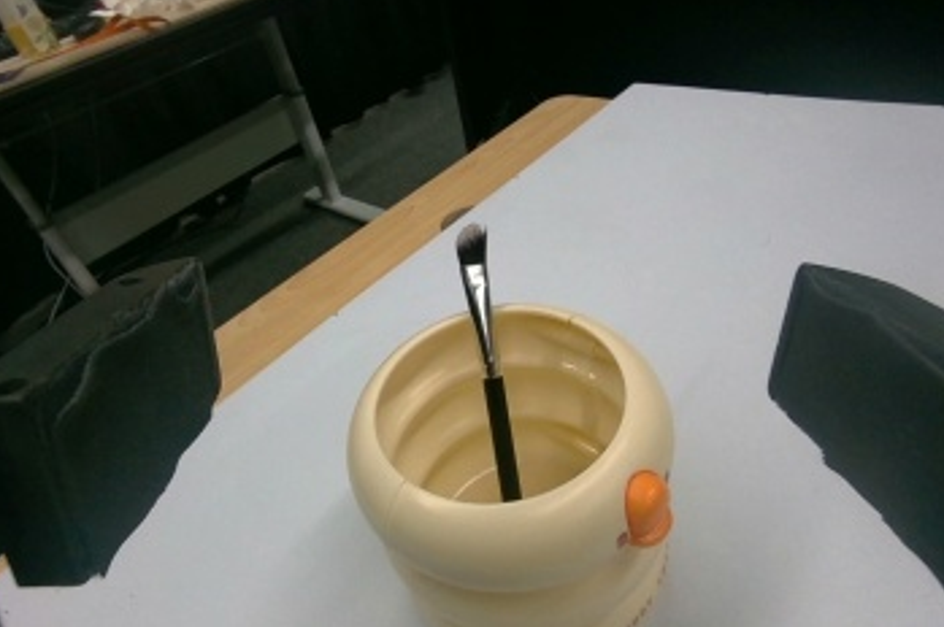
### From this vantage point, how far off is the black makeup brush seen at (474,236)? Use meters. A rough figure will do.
Depth: 0.20m.

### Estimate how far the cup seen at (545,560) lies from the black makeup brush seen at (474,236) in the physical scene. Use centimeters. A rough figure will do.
Just about 10cm.

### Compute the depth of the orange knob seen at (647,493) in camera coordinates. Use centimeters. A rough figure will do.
Approximately 15cm.

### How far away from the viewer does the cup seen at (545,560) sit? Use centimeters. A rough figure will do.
The depth is 15cm.

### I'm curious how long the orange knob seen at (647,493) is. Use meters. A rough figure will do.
Best guess, 0.02m.

